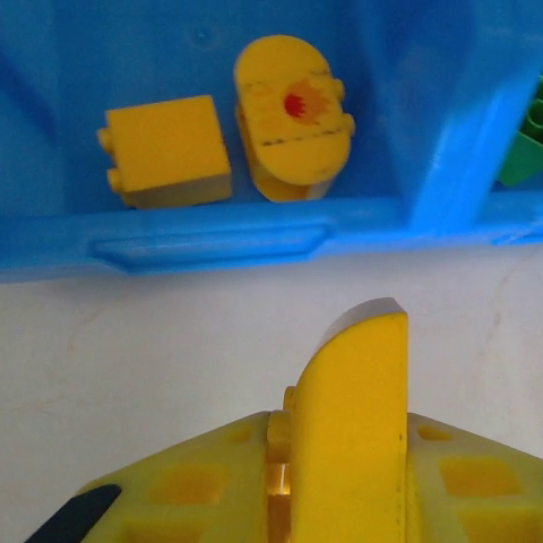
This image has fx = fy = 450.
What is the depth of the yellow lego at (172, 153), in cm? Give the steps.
Actual size ≈ 3.8 cm
Endpoints: (115, 163), (223, 145)
Apparent size = √((223 − 115)² + (163 − 145)²) = 109 px
Distance = focal length × actual size / apparent size = 450 × 3.8 / 109 = 15.7 cm
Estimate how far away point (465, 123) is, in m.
0.120
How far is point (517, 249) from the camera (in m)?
0.225
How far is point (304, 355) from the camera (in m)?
0.194
